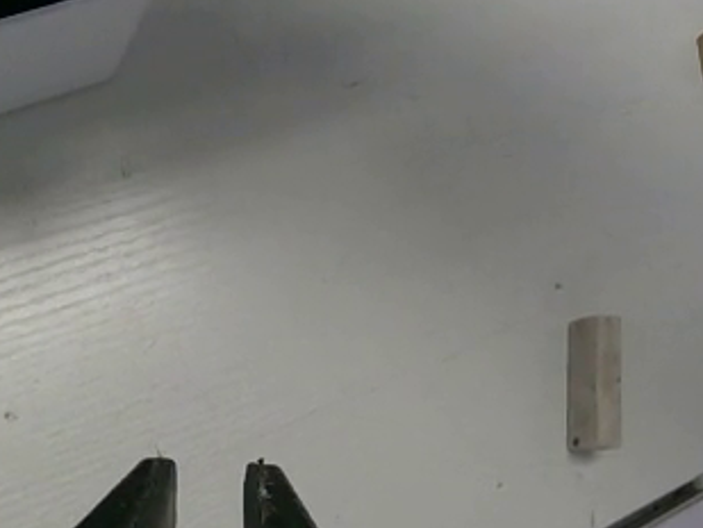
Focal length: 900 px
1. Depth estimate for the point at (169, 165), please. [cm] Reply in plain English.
33.3 cm or so.
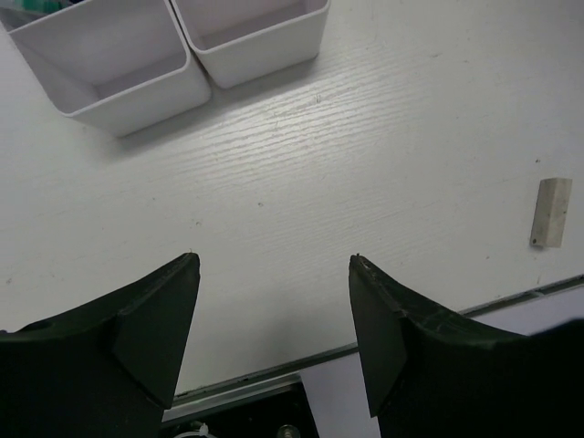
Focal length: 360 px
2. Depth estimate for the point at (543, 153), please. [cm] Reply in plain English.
29.1 cm or so.
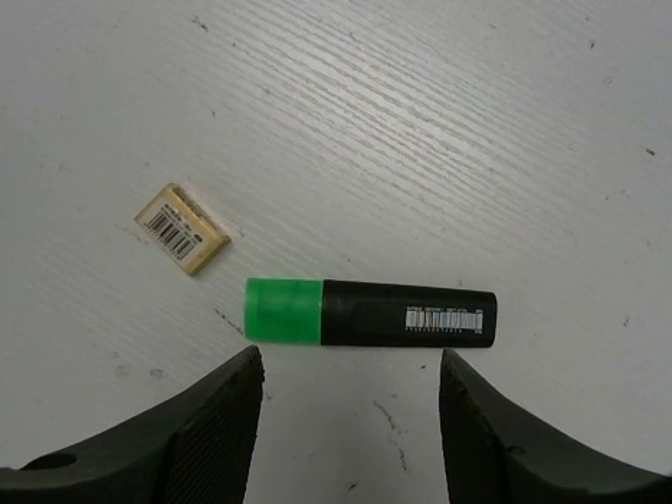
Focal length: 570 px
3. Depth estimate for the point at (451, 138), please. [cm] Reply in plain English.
24.1 cm or so.
